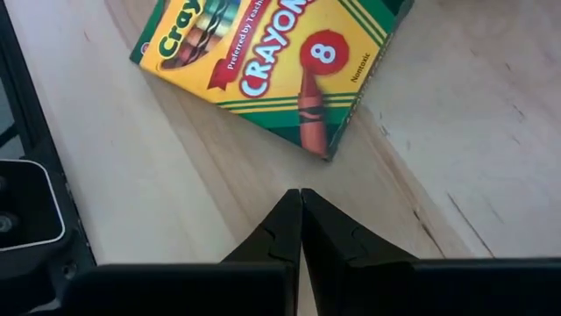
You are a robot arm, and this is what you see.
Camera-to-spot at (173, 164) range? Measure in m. about 0.118 m
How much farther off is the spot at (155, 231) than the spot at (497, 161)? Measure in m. about 0.024 m
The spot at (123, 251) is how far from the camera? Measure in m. about 0.119 m
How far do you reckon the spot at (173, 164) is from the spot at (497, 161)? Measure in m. about 0.116 m
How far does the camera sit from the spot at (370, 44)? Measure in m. about 0.099 m
